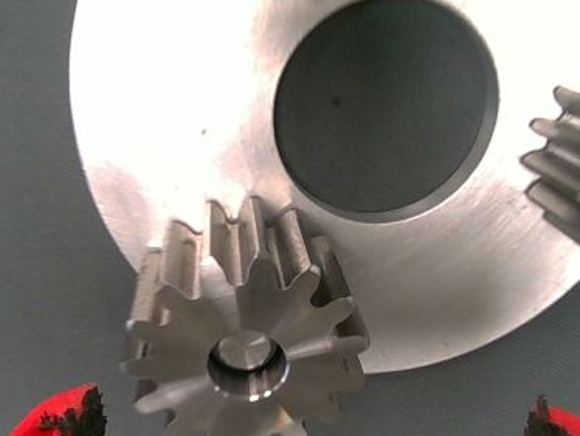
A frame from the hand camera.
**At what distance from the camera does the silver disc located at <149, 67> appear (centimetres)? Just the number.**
13.1

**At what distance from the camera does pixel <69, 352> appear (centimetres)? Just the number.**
16.0

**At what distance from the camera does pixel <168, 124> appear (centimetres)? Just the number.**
13.5

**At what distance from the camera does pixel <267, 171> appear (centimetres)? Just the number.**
14.2

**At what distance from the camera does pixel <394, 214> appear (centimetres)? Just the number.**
15.4

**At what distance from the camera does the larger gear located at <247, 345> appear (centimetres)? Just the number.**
12.5

